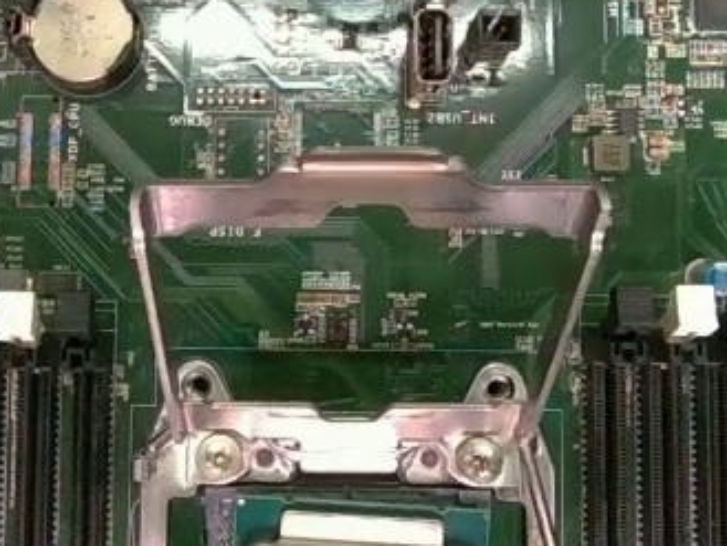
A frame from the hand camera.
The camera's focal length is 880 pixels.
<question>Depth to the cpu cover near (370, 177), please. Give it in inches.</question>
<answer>I'd say 4.2 in.</answer>
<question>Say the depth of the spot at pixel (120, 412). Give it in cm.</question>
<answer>It's about 16.0 cm away.</answer>
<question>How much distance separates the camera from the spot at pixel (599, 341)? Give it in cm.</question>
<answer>Approximately 16.3 cm.</answer>
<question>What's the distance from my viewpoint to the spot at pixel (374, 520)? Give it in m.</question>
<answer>Looks like 0.155 m.</answer>
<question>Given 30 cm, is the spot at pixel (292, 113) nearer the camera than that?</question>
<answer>yes</answer>
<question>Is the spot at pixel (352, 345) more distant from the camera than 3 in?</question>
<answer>yes</answer>
